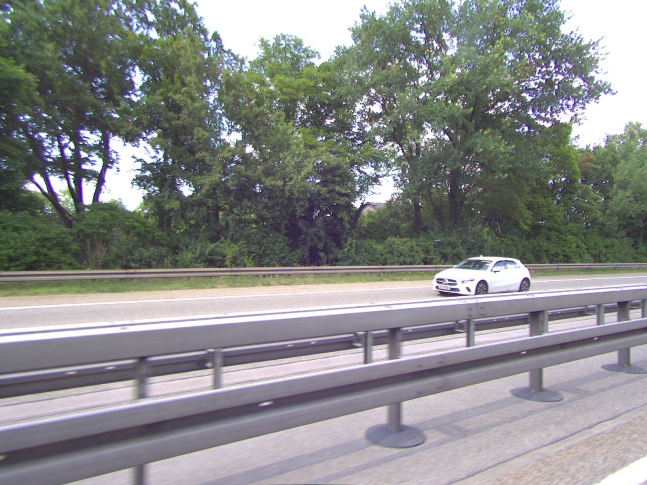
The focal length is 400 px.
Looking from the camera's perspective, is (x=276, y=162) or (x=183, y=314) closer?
(x=183, y=314)

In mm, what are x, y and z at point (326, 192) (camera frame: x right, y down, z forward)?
(167, -2550, 20987)

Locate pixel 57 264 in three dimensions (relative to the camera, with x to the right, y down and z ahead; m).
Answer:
(-10.62, 0.84, 15.62)

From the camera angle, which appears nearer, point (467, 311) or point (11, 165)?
point (467, 311)

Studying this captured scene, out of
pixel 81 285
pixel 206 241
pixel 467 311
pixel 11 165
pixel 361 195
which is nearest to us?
pixel 467 311

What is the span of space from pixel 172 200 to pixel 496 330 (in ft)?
49.5

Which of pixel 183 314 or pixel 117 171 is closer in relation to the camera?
pixel 183 314

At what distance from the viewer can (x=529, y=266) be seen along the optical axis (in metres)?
16.2

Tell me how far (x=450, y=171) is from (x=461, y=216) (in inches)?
366

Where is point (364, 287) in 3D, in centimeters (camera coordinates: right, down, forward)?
(165, 173, 1617)

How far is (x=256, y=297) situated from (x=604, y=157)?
43530 mm

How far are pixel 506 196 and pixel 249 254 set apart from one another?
22878 mm

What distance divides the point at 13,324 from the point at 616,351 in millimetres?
10700

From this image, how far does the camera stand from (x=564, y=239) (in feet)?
112

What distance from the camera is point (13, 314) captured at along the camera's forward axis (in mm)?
9125

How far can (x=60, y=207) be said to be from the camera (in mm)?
23110

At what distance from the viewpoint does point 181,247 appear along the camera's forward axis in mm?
18887

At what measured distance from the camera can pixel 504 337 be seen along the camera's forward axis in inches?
308

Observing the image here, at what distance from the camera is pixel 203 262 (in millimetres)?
18889

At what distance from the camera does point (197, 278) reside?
16846mm

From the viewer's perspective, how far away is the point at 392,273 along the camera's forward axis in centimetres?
2155

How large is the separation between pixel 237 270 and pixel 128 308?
22.5ft

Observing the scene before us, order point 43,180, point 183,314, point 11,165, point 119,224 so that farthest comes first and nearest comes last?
point 43,180, point 119,224, point 11,165, point 183,314
